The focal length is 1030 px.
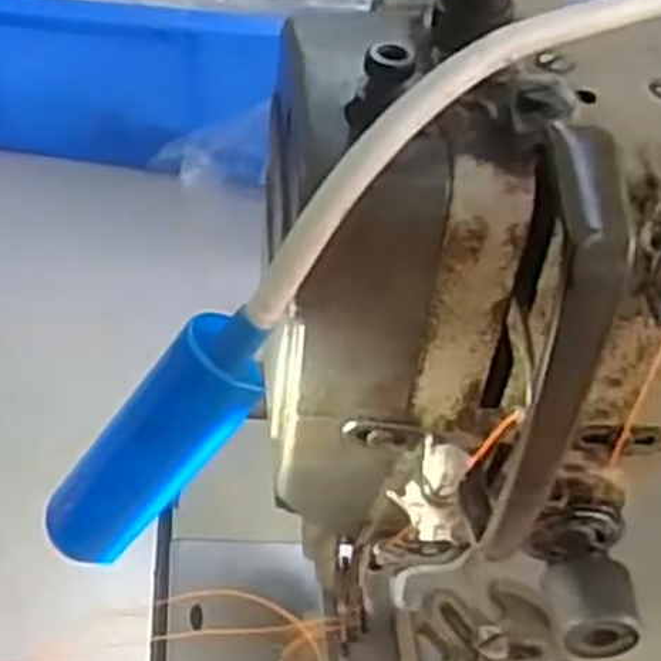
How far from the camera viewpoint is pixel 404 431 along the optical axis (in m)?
0.244

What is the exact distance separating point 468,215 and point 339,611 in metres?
0.208

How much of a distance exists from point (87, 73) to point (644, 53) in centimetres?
35.4

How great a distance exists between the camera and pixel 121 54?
1.709 ft

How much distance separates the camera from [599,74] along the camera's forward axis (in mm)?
228

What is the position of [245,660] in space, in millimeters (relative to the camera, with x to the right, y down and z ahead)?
(-30, 114, 358)

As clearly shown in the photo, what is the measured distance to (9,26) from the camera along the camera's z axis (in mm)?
508

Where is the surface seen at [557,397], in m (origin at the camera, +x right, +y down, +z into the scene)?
(0.038, 0.012, 0.188)

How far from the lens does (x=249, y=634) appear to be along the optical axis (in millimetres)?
365

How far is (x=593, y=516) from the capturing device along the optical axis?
260 millimetres

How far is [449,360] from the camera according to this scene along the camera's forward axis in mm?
230

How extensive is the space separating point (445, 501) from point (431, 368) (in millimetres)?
31

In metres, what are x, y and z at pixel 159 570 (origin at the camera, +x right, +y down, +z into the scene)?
(-0.063, 0.089, 0.377)

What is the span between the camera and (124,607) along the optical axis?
14.30 inches

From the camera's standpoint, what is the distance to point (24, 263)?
48.8 centimetres
